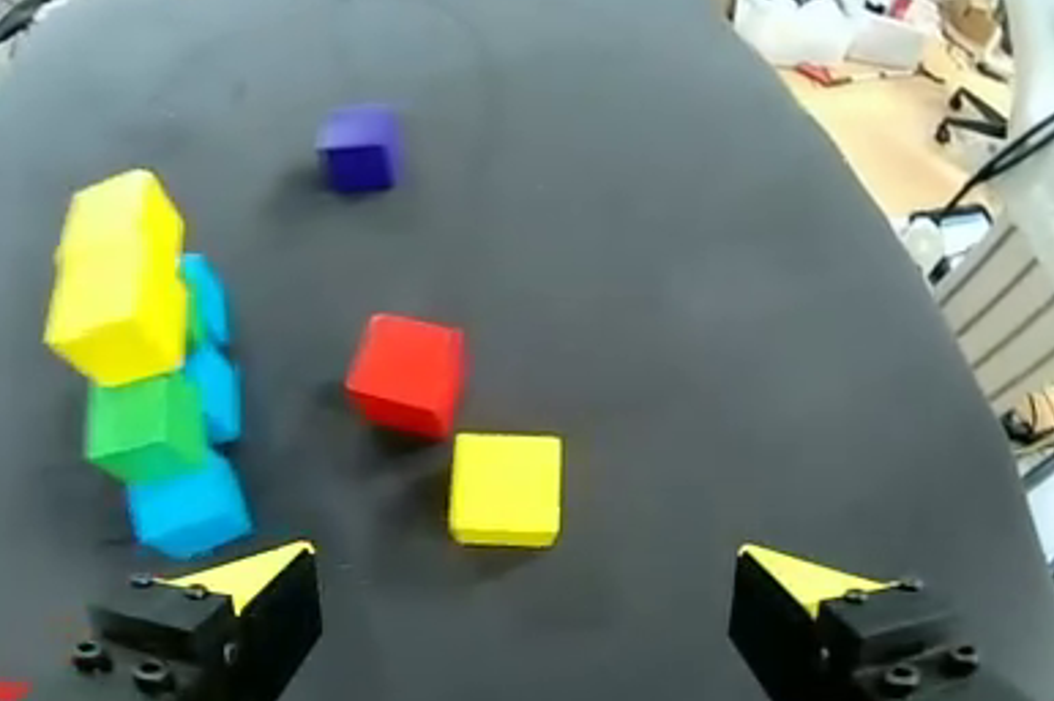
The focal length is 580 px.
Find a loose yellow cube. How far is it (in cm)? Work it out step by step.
Location: (503, 486)
Edges: (449, 488), (561, 493)
Span in the image = sqrt((561 - 449)^2 + (493 - 488)^2) = 112 px
Real span ≈ 3.3 cm
Depth = focal length * real span / span in the image = 580 * 3.3 / 112 = 17.1 cm
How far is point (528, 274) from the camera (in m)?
0.24
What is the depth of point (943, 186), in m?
1.37
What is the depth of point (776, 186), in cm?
27.1
